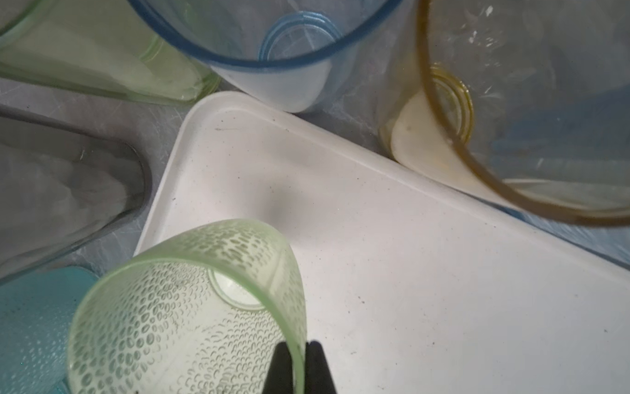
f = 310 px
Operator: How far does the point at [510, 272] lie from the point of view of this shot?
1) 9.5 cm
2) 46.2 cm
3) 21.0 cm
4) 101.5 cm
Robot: 3
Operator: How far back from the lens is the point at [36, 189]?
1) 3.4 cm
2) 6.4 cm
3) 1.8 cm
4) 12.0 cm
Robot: 4
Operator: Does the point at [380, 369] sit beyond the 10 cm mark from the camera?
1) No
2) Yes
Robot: 2
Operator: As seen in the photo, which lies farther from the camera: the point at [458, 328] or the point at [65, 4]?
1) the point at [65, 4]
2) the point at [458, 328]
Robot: 2
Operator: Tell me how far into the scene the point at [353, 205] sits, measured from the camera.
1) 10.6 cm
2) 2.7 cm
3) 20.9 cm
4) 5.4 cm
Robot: 3
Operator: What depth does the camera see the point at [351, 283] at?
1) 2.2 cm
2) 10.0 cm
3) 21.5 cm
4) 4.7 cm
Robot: 3
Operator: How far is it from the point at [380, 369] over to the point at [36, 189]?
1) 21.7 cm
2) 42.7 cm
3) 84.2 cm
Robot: 1
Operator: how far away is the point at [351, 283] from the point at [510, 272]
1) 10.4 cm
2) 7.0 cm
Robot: 1
